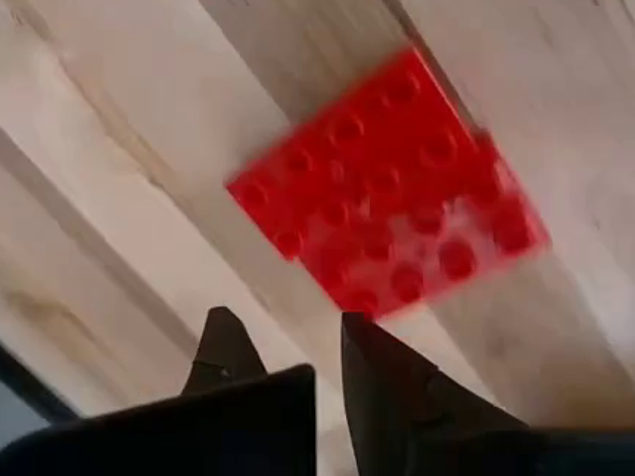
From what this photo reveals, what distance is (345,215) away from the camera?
0.134 metres

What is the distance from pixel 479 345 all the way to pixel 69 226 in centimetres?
15.9

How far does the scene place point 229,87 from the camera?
145 millimetres

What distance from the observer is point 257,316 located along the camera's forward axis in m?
0.184

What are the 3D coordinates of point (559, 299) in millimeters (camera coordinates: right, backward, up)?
(78, -157, -20)

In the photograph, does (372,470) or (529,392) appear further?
(529,392)

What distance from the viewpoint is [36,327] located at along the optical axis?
21.2 cm

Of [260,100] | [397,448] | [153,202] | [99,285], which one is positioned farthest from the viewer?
[99,285]

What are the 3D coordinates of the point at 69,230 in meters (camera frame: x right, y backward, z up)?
(-0.096, -0.182, 0.003)

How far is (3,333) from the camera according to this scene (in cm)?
21.8

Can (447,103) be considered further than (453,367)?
No

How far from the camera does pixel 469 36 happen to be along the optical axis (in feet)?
0.415

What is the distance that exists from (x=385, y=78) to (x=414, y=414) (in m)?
0.084

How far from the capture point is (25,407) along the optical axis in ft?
0.795

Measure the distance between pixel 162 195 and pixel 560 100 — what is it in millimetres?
126

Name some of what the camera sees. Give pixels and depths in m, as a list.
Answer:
- flat red studded block (389,182): 0.128 m

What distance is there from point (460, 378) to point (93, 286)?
0.489 ft

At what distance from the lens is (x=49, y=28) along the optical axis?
0.146 m
